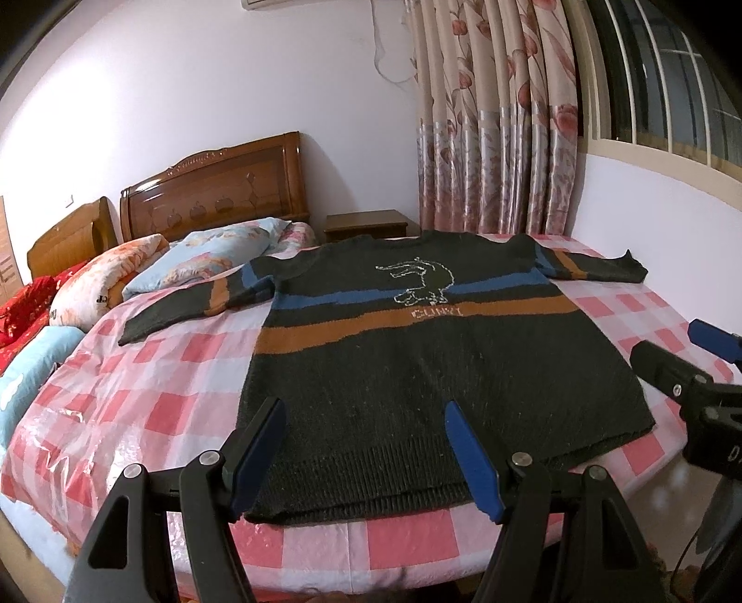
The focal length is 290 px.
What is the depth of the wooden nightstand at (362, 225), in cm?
166.2
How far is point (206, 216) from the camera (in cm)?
158.4
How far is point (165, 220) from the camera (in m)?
1.543
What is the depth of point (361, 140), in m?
1.549
